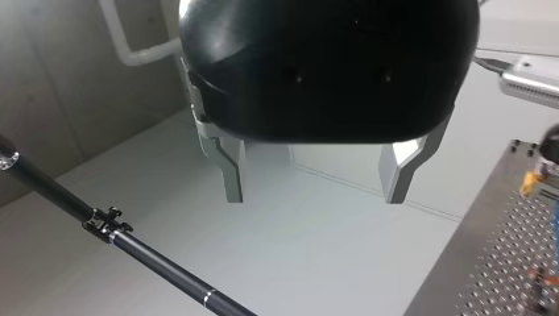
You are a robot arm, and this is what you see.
Can you tell how far point (79,23) is from the camera?
=> approx. 2.24 m
Depth order question: does point (13,113) come after point (499,48) going away from the camera? (Y/N)
=> Y
Give the depth of point (521,144) relative to the camera.
=> approx. 0.81 m
Point (543,124) or point (266,148), farther from camera?
=> point (266,148)
Range to point (95,134)?
=> approx. 2.48 m
